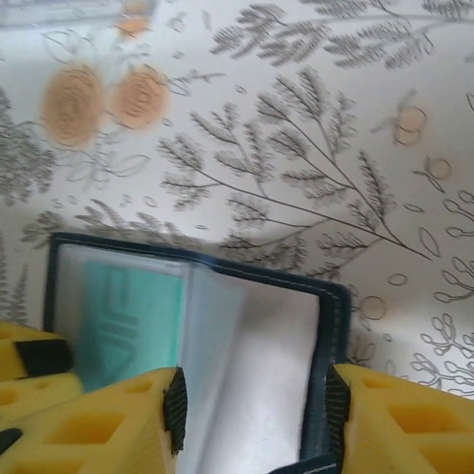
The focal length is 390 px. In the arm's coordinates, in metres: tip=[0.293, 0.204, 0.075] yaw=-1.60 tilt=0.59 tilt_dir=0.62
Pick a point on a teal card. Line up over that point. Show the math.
Teal card: at (131, 320)
Where the gripper would land: (312, 332)
Gap right in the image: about -0.075 m
Gap up in the image: about 0.003 m
Image right, in the arm's axes = (cos(yaw), sin(yaw)) = (cos(-1.60), sin(-1.60)) = (-0.029, -1.000)
Image up, in the arm's axes = (-sin(yaw), cos(yaw)) = (1.000, -0.029)
Move = gap right * image right + gap up * image up = -0.075 * (-0.029, -1.000) + 0.003 * (1.000, -0.029) = (0.005, 0.075) m
Goal = tip + move = (0.293, 0.204) + (0.005, 0.075) = (0.298, 0.279) m
Distance to move = sqrt(0.005^2 + 0.075^2) = 0.075 m
Lined up before the move (within 0.02 m)? 0.075 >= 0.02, so no
